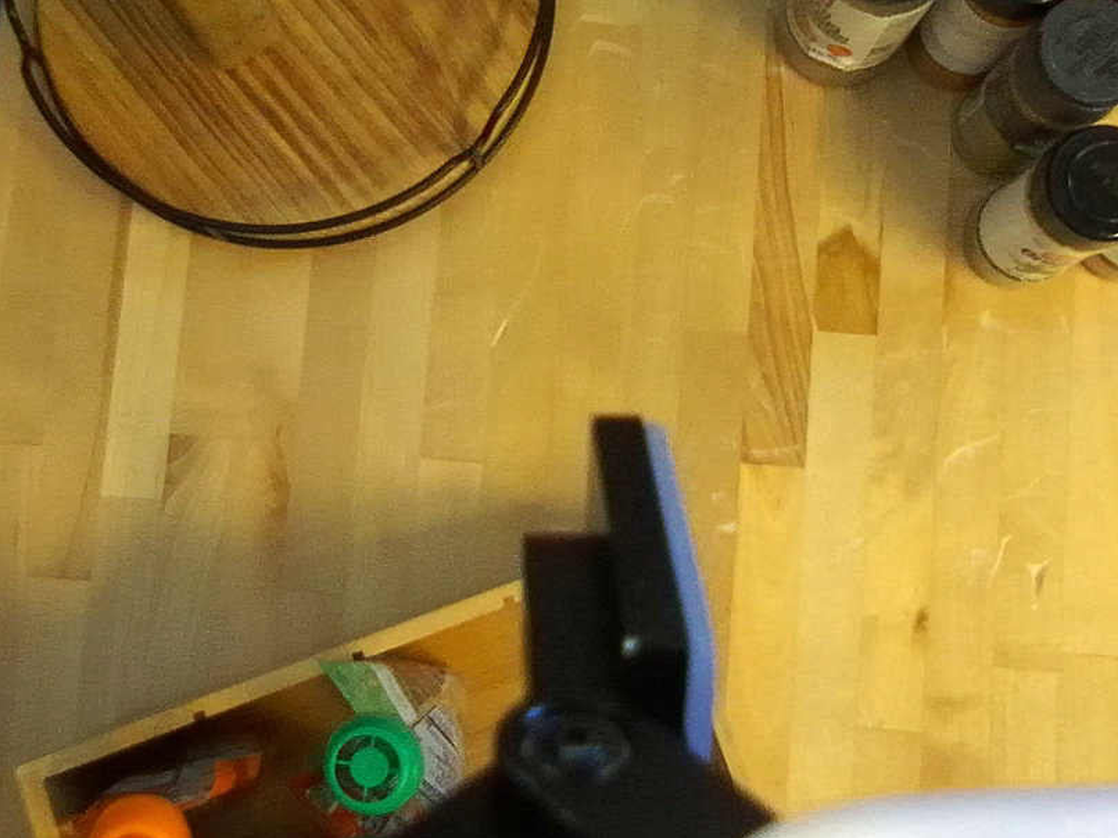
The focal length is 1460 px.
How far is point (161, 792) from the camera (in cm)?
52.1
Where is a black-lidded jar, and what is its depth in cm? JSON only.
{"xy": [1072, 70], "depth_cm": 54.0}
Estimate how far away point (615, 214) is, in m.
0.656
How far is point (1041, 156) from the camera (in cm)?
55.7
